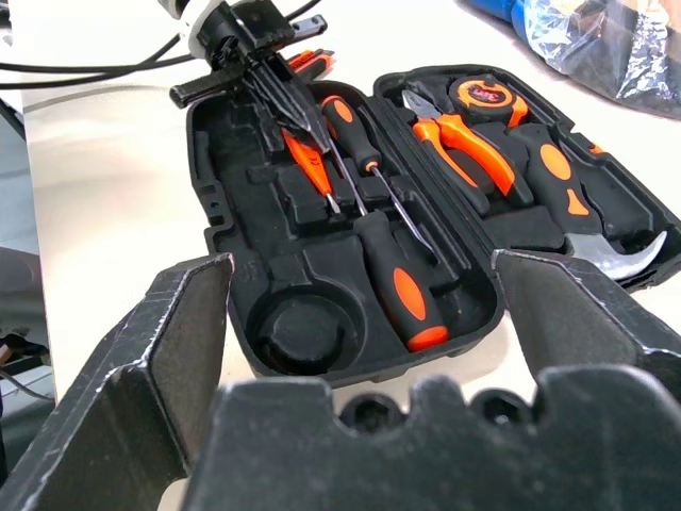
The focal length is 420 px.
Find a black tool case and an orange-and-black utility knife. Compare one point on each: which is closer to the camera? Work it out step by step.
Black tool case: pixel (309, 316), depth ~ 21.6 cm
Orange-and-black utility knife: pixel (481, 98), depth ~ 34.7 cm
Comparison: 21.6 < 34.7
Closer: black tool case
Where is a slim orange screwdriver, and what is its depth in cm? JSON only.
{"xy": [305, 157], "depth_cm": 28.4}
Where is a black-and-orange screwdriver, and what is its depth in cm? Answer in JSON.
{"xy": [408, 298], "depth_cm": 22.1}
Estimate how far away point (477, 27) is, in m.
0.526
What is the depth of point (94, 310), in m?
0.227
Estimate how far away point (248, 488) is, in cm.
4.0
